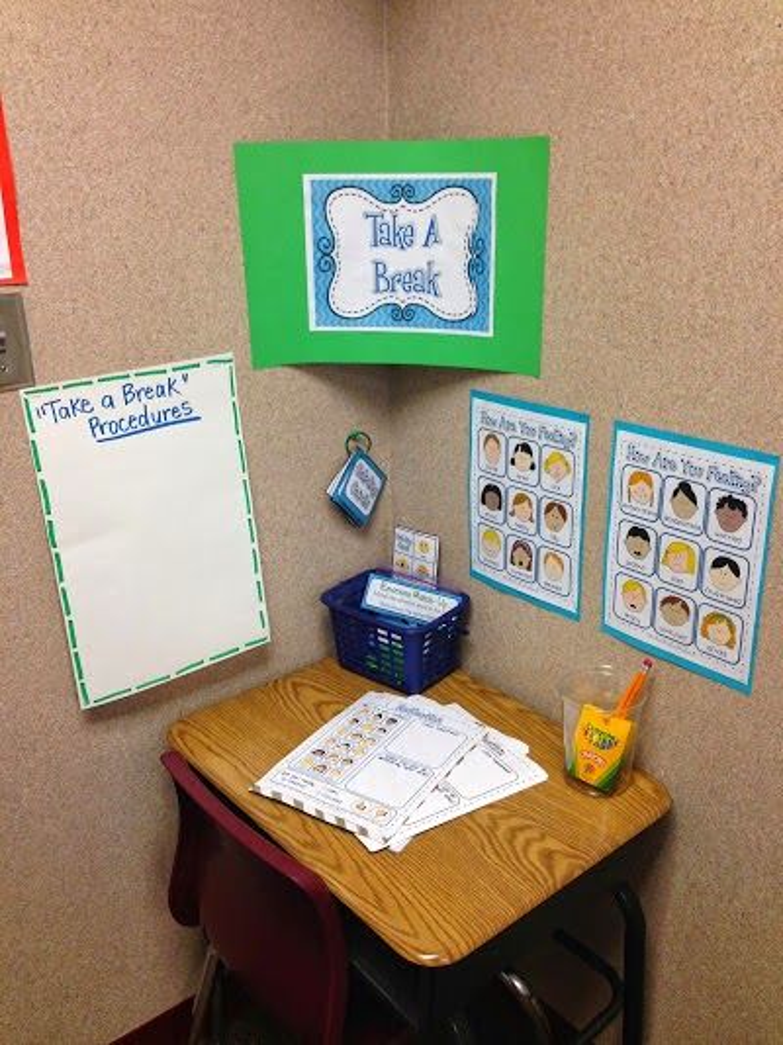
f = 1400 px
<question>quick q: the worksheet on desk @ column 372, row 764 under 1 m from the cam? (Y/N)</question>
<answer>N</answer>
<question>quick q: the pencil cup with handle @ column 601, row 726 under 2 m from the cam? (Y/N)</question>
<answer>Y</answer>
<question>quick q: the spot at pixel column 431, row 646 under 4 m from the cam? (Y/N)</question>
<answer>Y</answer>
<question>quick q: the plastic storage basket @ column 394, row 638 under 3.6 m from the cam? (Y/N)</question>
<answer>Y</answer>
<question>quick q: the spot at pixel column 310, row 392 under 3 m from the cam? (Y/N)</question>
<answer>Y</answer>
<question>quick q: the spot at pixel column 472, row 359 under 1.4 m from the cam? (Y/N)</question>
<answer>N</answer>
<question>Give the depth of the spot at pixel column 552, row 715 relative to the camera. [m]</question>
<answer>about 1.9 m</answer>
